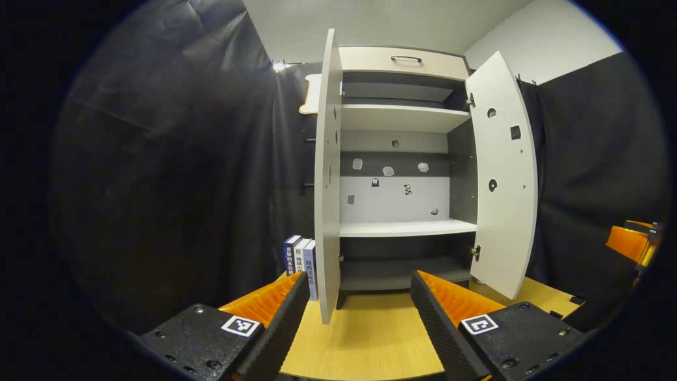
(1) Straight-line distance, the wooden table seen at (366, 336) to the handle seen at (406, 58)?
A. 197 cm
B. 107 cm
C. 58 cm
D. 32 cm
Solution: B. 107 cm
(2) Could you estimate how far the white double-door shoe cabinet seen at (398, 118) is from the camera?
A. 70 cm
B. 132 cm
C. 467 cm
D. 248 cm
Solution: A. 70 cm
(3) please estimate depth for the handle seen at (406, 58)
A. 94 cm
B. 58 cm
C. 152 cm
Solution: B. 58 cm
(4) what is distance of the point at (262, 196) to the camera
A. 207 cm
B. 70 cm
C. 100 cm
D. 144 cm
Solution: C. 100 cm
(5) Quick one: depth of the wooden table seen at (366, 336)?
A. 48 cm
B. 33 cm
Solution: A. 48 cm
(6) How far is the point at (212, 170) from me, looking through this camera?
A. 33 cm
B. 60 cm
Solution: B. 60 cm
